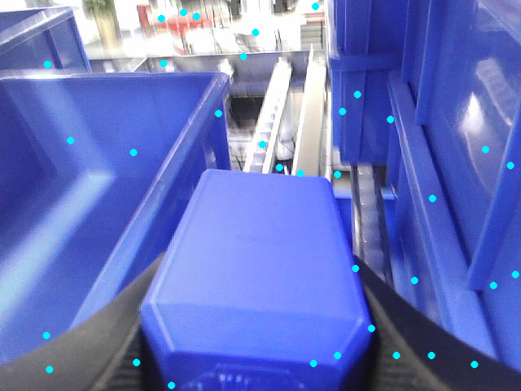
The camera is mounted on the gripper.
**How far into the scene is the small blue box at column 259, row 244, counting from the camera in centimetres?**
The camera is 9.9cm from the small blue box at column 259, row 244.

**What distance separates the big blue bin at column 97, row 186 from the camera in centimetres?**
63.3cm from the camera.

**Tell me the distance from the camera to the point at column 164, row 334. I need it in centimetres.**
Somewhere near 7.7cm.

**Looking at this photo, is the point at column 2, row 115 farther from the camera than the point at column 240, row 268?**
yes

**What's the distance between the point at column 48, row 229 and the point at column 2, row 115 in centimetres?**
My estimate is 18.3cm.

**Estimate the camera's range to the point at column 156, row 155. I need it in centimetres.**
Estimated at 62.5cm.

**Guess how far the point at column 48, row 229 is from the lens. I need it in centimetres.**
The depth is 55.7cm.

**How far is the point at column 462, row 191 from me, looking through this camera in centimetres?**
Around 28.4cm.

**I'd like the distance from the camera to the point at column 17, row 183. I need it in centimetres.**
61.2cm or so.

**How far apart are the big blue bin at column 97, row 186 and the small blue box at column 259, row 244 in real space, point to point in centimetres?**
It comes to 59.2cm.

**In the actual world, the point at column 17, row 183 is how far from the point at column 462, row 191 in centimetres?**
Around 60.5cm.

